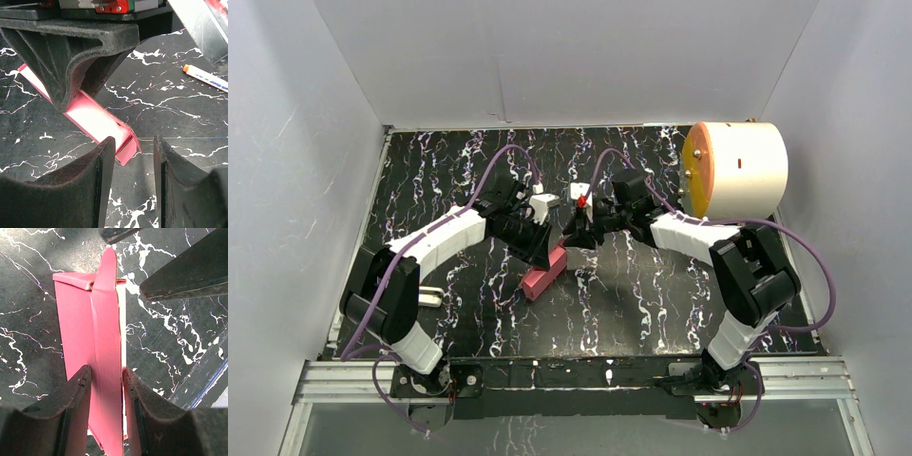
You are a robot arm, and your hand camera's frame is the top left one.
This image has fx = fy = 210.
From the jaws, how far left or right is the orange-tipped pen seen at (226, 87)? In centimeters, please. Return JSON. Positive means right.
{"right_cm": 11.7}
Would moving the gripper 16 cm in its pointing direction leave it still before the orange-tipped pen seen at (226, 87)? Return JSON.
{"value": false}
